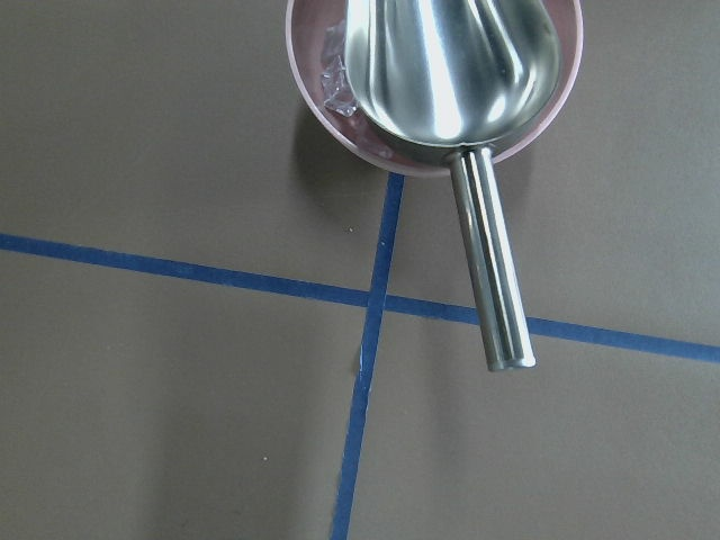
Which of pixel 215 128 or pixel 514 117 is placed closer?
pixel 514 117

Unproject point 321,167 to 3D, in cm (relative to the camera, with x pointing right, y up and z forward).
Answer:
(-2.5, 6.4, 32.7)

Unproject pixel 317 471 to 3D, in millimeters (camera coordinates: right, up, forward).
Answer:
(-26, -122, 313)

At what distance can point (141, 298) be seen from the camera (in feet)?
1.053

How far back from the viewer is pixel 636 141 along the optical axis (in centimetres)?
32.8

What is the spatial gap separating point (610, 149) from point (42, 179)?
14.09 inches

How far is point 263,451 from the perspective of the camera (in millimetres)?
314

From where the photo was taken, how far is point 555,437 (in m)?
0.314

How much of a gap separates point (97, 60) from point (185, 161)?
0.088 meters

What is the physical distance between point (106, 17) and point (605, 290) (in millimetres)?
361

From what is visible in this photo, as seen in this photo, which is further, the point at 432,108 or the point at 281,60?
the point at 281,60

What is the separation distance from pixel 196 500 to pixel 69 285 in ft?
0.501

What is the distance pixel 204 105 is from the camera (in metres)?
0.330

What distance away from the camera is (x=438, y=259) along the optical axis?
1.059 ft

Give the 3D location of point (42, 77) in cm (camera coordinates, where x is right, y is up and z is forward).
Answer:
(-20.4, 12.2, 33.2)

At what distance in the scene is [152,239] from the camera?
0.324 m

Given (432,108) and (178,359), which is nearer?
(432,108)

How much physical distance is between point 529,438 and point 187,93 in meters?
0.301

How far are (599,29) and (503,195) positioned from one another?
0.125 meters

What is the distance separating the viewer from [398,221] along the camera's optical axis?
0.325 metres

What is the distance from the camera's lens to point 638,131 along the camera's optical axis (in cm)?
32.8
